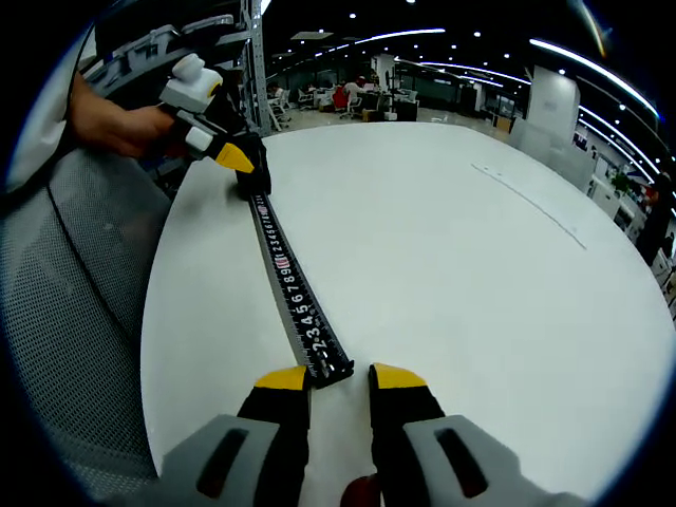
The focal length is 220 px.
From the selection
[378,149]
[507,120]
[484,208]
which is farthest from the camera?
[507,120]

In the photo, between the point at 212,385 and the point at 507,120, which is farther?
the point at 507,120

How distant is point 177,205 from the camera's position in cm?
29.6

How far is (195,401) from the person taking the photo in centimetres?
10.3

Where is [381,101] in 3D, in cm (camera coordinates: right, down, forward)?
(78.6, -314.1, 353.9)

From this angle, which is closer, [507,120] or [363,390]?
[363,390]

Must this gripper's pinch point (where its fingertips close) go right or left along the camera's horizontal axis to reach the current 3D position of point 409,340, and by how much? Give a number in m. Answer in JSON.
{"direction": "right", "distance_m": 0.041}

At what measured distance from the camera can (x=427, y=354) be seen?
0.431 feet

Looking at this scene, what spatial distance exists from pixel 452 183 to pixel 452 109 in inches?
250.57

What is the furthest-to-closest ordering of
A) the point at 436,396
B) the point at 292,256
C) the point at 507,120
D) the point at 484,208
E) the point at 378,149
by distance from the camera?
the point at 507,120 > the point at 378,149 > the point at 484,208 > the point at 292,256 > the point at 436,396

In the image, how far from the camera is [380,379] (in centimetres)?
9.0

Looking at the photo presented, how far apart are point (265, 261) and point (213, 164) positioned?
0.402 m

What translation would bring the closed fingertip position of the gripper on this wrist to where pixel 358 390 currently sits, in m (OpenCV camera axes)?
(0.006, 0.015, -0.008)

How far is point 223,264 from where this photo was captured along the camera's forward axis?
19.4 cm

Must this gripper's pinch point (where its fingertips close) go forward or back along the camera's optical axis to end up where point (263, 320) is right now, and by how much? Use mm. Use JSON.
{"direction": "forward", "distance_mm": 27}

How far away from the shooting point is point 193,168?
0.433 metres

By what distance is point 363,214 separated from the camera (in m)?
0.243

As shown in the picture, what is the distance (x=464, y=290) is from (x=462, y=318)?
0.028 m

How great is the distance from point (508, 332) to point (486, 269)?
0.222ft

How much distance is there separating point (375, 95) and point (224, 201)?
4.710m

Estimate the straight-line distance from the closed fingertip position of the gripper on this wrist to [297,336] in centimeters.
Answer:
3.5

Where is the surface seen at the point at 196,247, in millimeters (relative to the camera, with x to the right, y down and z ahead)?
(-163, -15, 213)

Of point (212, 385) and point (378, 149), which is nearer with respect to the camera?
point (212, 385)

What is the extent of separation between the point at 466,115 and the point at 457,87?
86.6 cm

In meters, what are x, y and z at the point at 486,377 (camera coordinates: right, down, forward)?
(0.098, 0.079, 0.113)

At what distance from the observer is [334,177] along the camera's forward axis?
317 millimetres

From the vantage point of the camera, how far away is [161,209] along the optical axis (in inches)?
10.91
